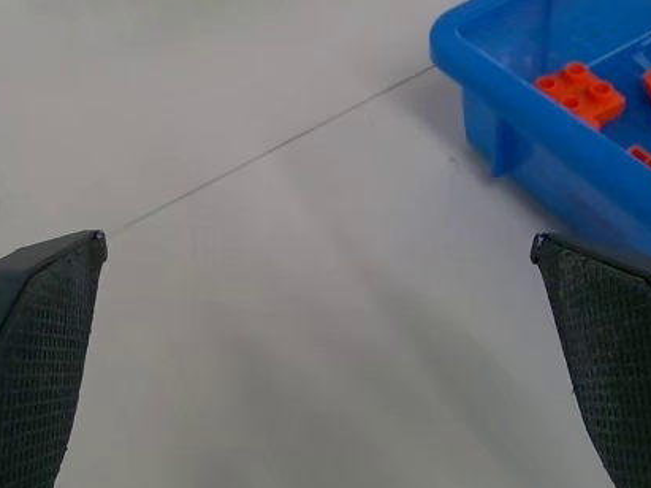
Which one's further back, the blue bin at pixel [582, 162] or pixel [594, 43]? Pixel [594, 43] lies farther out.
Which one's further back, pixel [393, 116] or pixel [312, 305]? Pixel [393, 116] lies farther out.
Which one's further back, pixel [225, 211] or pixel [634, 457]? Pixel [225, 211] lies farther out.
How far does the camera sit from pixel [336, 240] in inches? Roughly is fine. Somewhere near 10 inches.
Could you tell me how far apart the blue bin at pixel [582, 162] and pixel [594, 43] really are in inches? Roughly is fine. Roughly 5 inches.
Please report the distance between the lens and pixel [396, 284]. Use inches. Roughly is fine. Estimated at 9 inches.
